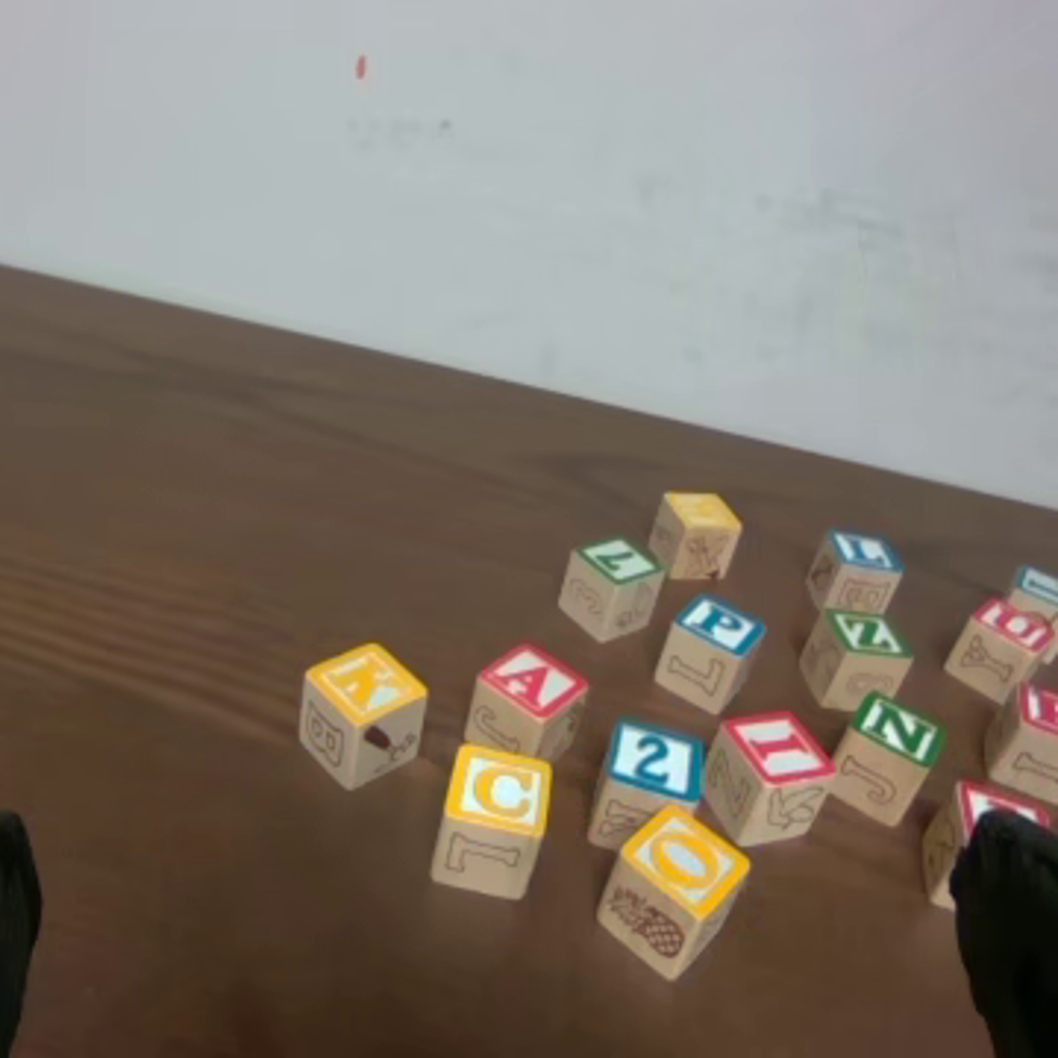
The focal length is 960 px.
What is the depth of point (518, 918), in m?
0.282
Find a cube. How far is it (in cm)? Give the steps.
Location: (680, 868)
Edge pixels: (627, 945), (713, 833)
Size in the image = √((713 - 627)² + (945 - 833)²) = 141 px
Actual size ≈ 4.1 cm
Distance from the camera = focal length · actual size / size in the image = 960 · 4.1 / 141 = 27.9 cm
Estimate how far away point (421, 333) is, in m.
0.620
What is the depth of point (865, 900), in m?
0.311
